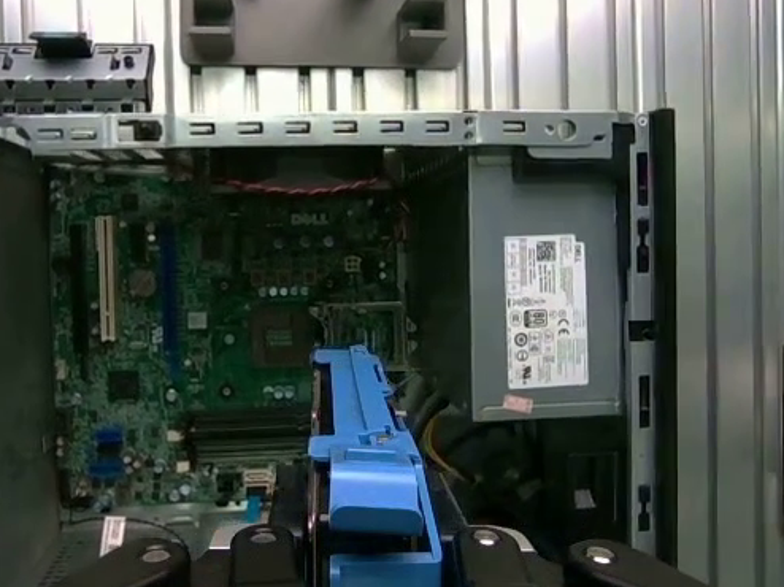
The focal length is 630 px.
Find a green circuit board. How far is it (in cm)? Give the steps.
Position in the image: (199, 292)
Opposite edges: (55, 339), (412, 328)
Size in the image = sqrt((412 - 55)^2 + (339 - 328)^2) = 357 px
True size ≈ 24.8 cm
Depth = focal length * true size / size in the image = 630 * 24.8 / 357 = 43.8 cm
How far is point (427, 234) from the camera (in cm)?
39.9
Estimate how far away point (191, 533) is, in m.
0.444
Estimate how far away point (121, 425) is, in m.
0.440
